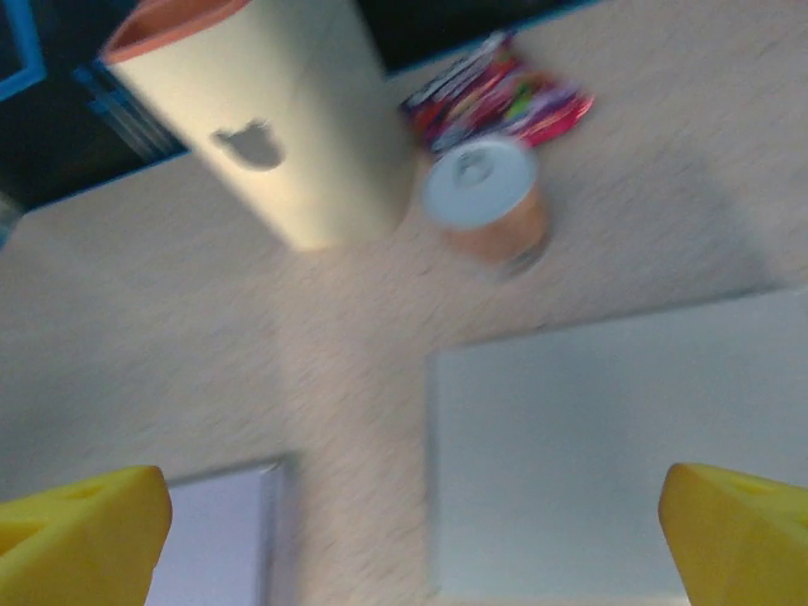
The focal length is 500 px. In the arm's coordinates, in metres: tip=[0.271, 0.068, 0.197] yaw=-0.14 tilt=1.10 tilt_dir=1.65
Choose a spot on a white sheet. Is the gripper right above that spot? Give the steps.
White sheet: at (619, 455)
Spot straight below the gripper: (561, 575)
Offset right in the picture ≈ 0.035 m
Offset up in the picture ≈ 0.046 m
Picture right, in the arm's axes = (cos(yaw), sin(yaw)) = (cos(-0.14), sin(-0.14)) = (0.990, -0.140)
Picture up, in the arm's axes = (-sin(yaw), cos(yaw)) = (0.140, 0.990)
Move = offset right * picture right + offset up * picture up = 0.035 * (0.990, -0.140) + 0.046 * (0.140, 0.990) = (0.041, 0.041) m
New position = tip + move = (0.271, 0.068) + (0.041, 0.041) = (0.312, 0.109) m
Distance to move = sqrt(0.041^2 + 0.041^2) = 0.058 m
Lined up (within 0.02 m)? 0.058 >= 0.02, so no
